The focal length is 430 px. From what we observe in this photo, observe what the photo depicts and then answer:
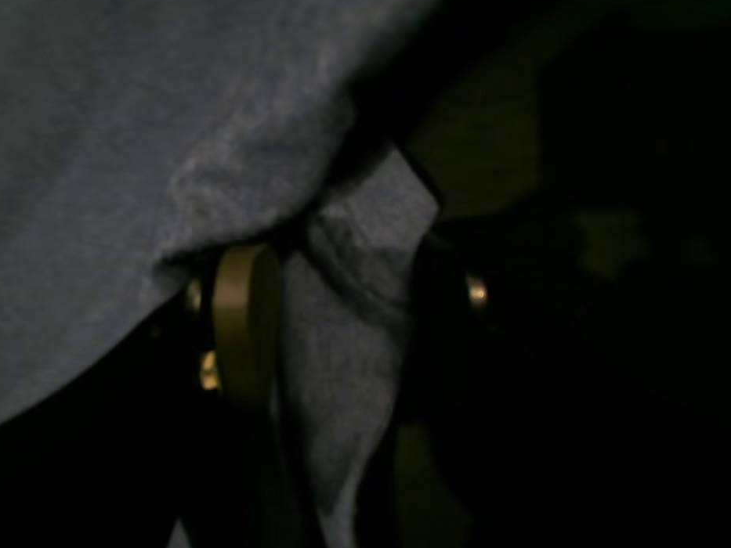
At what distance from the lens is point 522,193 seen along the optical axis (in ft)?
0.423

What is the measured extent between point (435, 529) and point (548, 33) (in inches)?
5.71

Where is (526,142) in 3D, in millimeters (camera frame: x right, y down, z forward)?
(47, -39, 129)

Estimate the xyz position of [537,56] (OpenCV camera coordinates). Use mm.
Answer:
(50, -63, 126)

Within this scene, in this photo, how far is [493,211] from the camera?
0.131m

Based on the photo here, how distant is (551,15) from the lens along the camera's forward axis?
0.413ft

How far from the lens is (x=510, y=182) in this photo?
0.426 feet

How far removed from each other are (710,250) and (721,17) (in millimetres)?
60

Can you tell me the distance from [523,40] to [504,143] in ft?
0.095

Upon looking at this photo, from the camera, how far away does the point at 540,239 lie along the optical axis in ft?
0.416

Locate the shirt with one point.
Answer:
[343, 333]

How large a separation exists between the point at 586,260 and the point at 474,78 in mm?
60

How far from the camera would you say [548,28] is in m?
0.126

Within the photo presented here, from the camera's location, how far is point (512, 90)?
12.8 cm

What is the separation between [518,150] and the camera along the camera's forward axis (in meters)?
0.129
